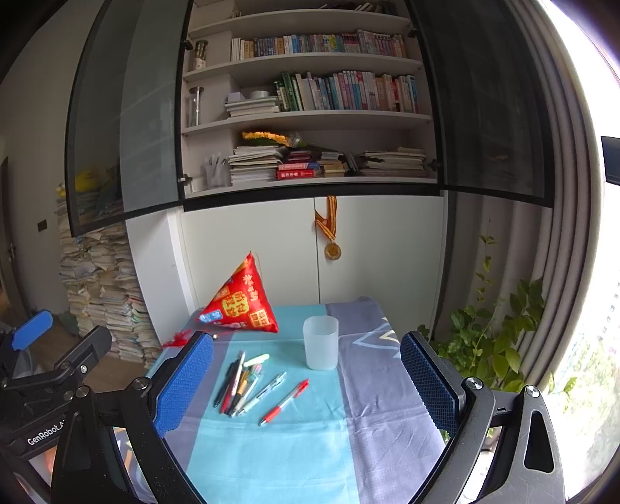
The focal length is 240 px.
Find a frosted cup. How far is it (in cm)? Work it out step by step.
Position in the image: (321, 328)
Edges: (320, 315), (320, 370)
Size in pixels = 370 - 315 = 55 px
Real size ~ 11.4 cm
Distance = focal length * real size / size in pixels = 240 * 11.4 / 55 = 49.7 cm
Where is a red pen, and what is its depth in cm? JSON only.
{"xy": [302, 385], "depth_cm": 41.4}
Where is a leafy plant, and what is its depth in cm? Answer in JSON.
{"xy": [483, 354], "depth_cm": 51.0}
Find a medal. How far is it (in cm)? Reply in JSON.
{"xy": [328, 225], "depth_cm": 84.0}
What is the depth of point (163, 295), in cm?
86.4
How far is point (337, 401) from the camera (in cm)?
37.4
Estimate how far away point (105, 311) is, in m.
1.01
